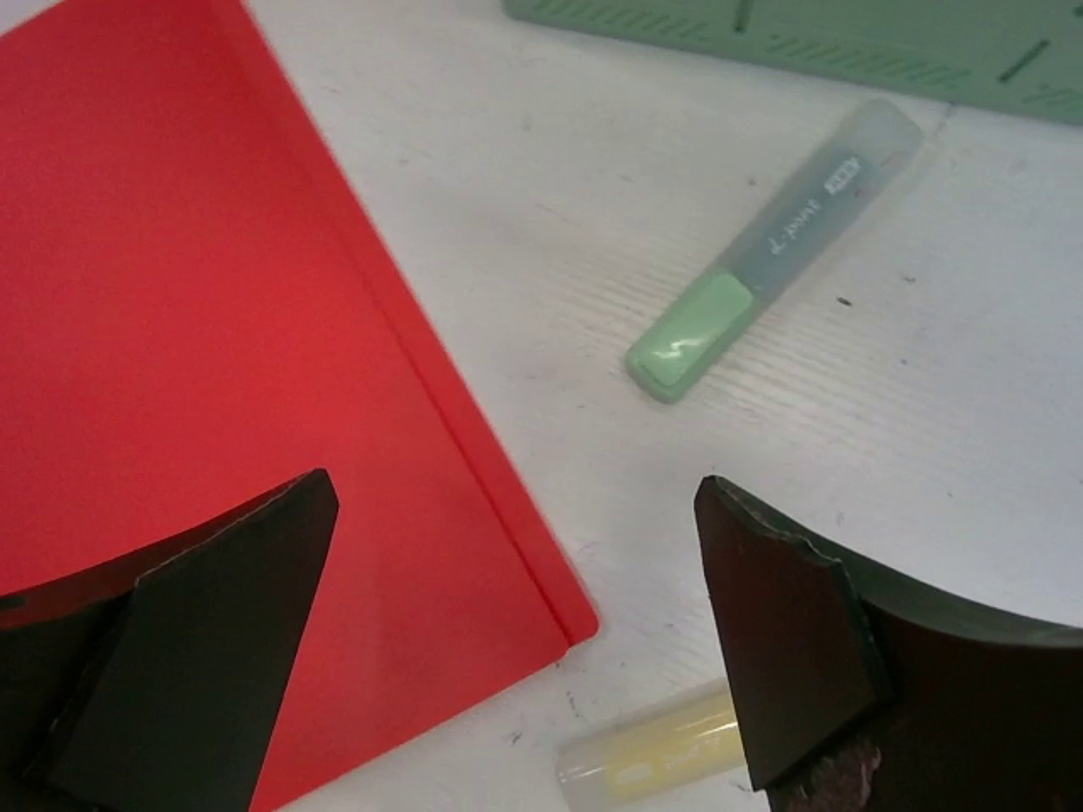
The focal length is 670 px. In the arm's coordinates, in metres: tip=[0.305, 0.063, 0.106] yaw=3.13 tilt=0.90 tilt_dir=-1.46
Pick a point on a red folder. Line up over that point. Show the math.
Red folder: at (202, 339)
Where the gripper would land: (563, 463)
Error right in the image ~ -0.139 m
Error up in the image ~ 0.044 m
Image right, in the arm's axes = (cos(yaw), sin(yaw)) = (cos(3.13), sin(3.13)) = (-1.000, 0.012)
Image up, in the arm's axes = (-sin(yaw), cos(yaw)) = (-0.012, -1.000)
Move = error right * image right + error up * image up = -0.139 * (-1.000, 0.012) + 0.044 * (-0.012, -1.000) = (0.138, -0.046) m
Goal = tip + move = (0.305, 0.063) + (0.138, -0.046) = (0.443, 0.017) m
Length of the move = sqrt(0.138**2 + (-0.046)**2) = 0.145 m
Lined up already (within 0.02 m)? 0.145 >= 0.02, so no
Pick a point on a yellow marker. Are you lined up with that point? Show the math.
Yellow marker: at (654, 755)
Where the gripper would land: (563, 463)
Error right in the image ~ 0.033 m
Error up in the image ~ -0.102 m
Image right, in the arm's axes = (cos(yaw), sin(yaw)) = (cos(3.13), sin(3.13)) = (-1.000, 0.012)
Image up, in the arm's axes = (-sin(yaw), cos(yaw)) = (-0.012, -1.000)
Move = error right * image right + error up * image up = 0.033 * (-1.000, 0.012) + (-0.102) * (-0.012, -1.000) = (-0.032, 0.102) m
Goal = tip + move = (0.305, 0.063) + (-0.032, 0.102) = (0.273, 0.165) m
Length of the move = sqrt((-0.032)**2 + 0.102**2) = 0.107 m
Lined up (within 0.02 m)? 0.107 >= 0.02, so no
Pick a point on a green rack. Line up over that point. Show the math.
Green rack: at (813, 32)
Where the gripper would land: (563, 463)
Error right in the image ~ 0.077 m
Error up in the image ~ 0.132 m
Image right, in the arm's axes = (cos(yaw), sin(yaw)) = (cos(3.13), sin(3.13)) = (-1.000, 0.012)
Image up, in the arm's axes = (-sin(yaw), cos(yaw)) = (-0.012, -1.000)
Move = error right * image right + error up * image up = 0.077 * (-1.000, 0.012) + 0.132 * (-0.012, -1.000) = (-0.079, -0.131) m
Goal = tip + move = (0.305, 0.063) + (-0.079, -0.131) = (0.226, -0.068) m
Length of the move = sqrt((-0.079)**2 + (-0.131)**2) = 0.153 m
Lined up already (within 0.02 m)? 0.153 >= 0.02, so no
